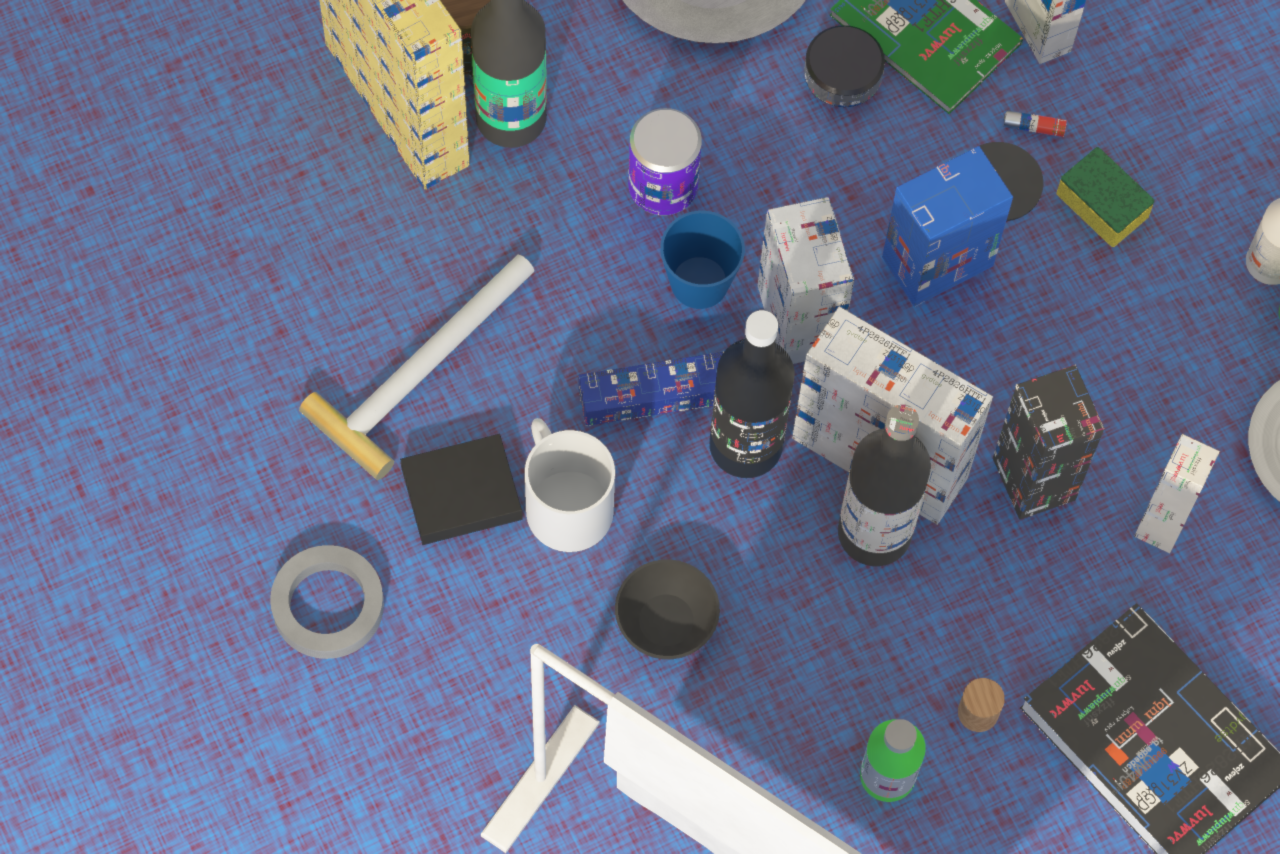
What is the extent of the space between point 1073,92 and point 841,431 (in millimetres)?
516

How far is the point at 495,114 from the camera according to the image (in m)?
3.431

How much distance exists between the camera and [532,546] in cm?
332.6

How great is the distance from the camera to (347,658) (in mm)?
3277

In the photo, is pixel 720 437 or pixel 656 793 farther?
pixel 720 437

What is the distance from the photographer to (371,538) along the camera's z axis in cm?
332.5

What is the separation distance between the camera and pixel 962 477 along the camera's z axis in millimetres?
3312

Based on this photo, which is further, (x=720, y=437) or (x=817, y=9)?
(x=817, y=9)

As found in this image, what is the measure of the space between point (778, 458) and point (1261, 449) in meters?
0.496

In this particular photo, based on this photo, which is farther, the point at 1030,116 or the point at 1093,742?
the point at 1030,116

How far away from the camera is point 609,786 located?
323.3 centimetres

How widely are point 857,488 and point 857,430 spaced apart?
0.102m

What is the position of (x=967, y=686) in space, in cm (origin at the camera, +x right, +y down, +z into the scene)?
(32.2, 25.5, 322.7)

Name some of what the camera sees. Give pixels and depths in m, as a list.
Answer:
- sponge (1105, 196): 3.443 m

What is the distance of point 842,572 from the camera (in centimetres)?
332.2

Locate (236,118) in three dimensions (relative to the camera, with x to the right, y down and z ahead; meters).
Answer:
(-0.431, -0.329, 3.502)

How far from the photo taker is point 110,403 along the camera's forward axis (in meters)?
3.375

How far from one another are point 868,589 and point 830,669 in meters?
0.094
